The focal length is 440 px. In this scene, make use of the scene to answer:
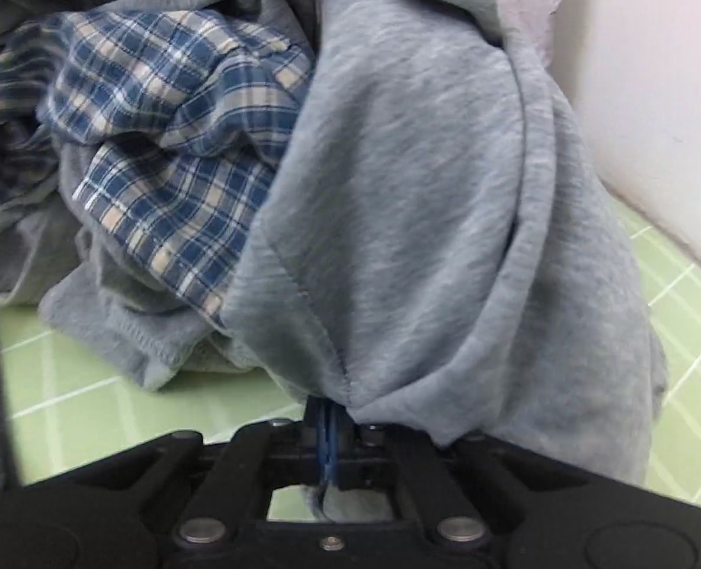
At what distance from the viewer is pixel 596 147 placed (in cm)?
30.8

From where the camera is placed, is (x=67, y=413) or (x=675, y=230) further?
(x=675, y=230)

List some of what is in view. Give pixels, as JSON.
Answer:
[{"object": "blue checked shirt", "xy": [184, 132]}, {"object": "white wall", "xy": [682, 32]}, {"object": "grey sweatshirt", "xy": [433, 192]}]

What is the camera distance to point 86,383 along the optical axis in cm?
18.9

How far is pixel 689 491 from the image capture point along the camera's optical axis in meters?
0.156

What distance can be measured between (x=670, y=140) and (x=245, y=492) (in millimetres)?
338

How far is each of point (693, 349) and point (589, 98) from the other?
0.204 metres

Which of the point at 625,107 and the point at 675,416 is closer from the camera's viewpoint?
the point at 675,416

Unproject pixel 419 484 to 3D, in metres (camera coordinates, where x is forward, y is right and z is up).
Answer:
(0.070, 0.012, -0.034)

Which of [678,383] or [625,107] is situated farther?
[625,107]

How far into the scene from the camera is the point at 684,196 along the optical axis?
254 mm

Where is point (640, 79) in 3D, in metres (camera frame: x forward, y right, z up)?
(0.249, 0.213, 0.151)

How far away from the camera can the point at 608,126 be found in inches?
11.42

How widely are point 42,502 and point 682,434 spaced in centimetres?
26.5

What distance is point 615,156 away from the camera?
0.295 m

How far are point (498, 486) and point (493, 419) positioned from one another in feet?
0.074

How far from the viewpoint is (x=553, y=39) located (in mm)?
296

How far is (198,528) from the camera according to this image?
0.054m
